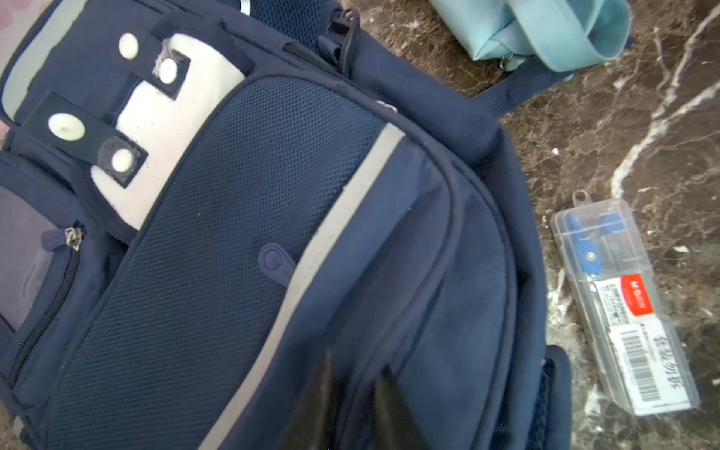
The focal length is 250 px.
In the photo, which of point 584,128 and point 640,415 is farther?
point 584,128

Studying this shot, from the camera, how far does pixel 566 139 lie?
7.63 inches

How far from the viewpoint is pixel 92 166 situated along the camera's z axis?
5.51 inches

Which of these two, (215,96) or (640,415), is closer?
(215,96)

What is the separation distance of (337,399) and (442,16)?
0.25 metres

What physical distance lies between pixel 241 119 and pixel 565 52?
0.20 metres

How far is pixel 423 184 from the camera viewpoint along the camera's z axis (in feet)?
0.31

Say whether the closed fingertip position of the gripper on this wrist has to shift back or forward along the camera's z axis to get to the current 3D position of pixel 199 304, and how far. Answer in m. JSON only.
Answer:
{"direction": "forward", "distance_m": 0.018}

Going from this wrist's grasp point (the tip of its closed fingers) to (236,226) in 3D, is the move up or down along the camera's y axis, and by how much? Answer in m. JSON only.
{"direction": "up", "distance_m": 0.050}

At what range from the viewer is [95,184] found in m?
0.14

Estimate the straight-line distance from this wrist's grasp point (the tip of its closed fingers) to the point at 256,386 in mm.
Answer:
39

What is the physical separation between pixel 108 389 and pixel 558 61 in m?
0.30

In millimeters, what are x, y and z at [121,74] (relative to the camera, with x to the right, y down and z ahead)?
(-129, -79, 141)

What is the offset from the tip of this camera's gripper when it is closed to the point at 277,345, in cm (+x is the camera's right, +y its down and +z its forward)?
(-2.8, -0.6, 0.6)

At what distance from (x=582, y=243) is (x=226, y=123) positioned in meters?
0.23

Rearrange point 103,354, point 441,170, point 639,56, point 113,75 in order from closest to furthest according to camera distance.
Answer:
point 441,170, point 103,354, point 113,75, point 639,56

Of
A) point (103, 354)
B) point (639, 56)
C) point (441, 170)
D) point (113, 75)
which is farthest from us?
point (639, 56)

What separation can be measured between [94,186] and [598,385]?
34.0cm

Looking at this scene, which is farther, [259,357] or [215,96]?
[215,96]

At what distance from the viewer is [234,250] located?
112 mm

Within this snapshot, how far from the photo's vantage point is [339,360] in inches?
3.25

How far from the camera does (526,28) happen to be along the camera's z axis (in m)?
0.15

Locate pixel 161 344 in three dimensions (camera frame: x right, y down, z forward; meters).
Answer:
(-0.085, 0.050, 0.114)

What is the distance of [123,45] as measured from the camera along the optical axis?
14.0cm

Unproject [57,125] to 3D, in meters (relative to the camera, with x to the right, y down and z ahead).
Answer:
(-0.156, -0.050, 0.134)

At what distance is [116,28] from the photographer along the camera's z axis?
0.15 metres
